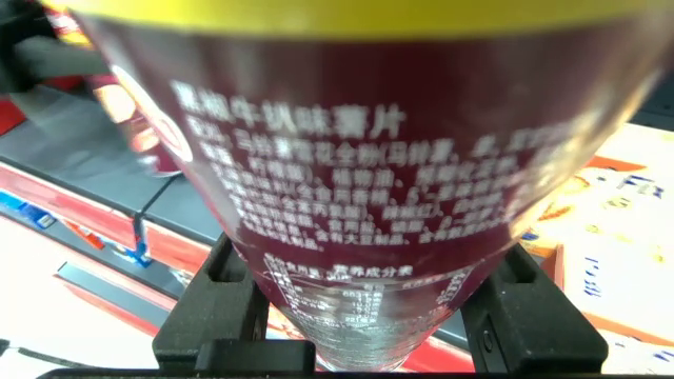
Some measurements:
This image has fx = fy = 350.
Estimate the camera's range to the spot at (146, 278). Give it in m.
0.747 metres
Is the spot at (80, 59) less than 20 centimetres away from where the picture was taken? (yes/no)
no
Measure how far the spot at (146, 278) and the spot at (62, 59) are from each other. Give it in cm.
59.9 centimetres
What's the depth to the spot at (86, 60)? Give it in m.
0.265 metres
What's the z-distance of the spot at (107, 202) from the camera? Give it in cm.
38.4 centimetres
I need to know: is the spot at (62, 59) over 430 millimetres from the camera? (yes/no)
no
